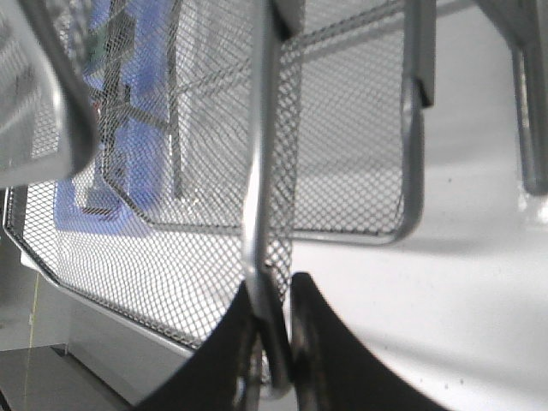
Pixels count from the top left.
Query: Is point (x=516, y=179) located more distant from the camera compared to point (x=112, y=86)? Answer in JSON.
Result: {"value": false}
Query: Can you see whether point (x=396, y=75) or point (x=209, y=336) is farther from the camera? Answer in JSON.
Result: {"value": "point (x=396, y=75)"}
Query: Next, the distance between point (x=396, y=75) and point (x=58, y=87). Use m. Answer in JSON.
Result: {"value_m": 0.149}
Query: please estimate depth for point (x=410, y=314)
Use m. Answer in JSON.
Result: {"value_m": 0.178}
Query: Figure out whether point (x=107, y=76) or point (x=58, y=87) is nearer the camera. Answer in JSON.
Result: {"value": "point (x=58, y=87)"}
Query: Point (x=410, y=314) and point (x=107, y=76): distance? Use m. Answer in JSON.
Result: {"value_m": 0.237}
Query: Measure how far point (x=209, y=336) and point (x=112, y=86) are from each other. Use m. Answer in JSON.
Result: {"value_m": 0.245}
